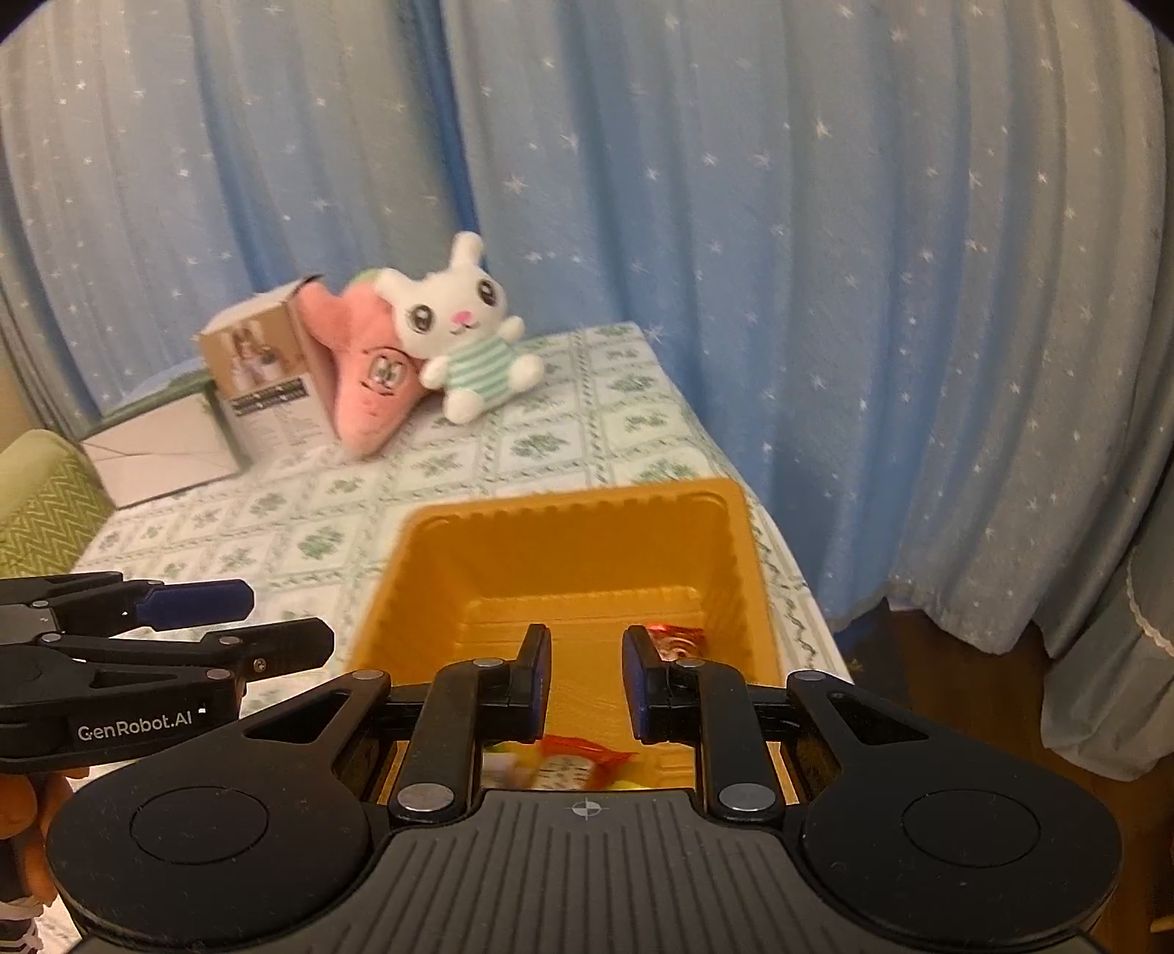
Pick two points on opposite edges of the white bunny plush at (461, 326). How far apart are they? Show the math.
Actual size: about 11.4 cm
Endpoints: (407, 354), (506, 304)
Size in pixels = sqrt((506 - 407)^2 + (354 - 304)^2) = 111 px
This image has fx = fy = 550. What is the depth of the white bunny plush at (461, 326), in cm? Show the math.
Distance from the camera = focal length * actual size / size in pixels = 550 * 11.4 / 111 = 56.5 cm
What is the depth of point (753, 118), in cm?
55.1
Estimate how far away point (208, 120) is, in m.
0.600
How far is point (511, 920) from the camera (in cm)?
3.9
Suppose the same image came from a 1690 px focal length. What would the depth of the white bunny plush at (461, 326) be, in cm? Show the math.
Distance from the camera = focal length * actual size / size in pixels = 1690 * 11.4 / 111 = 173.6 cm
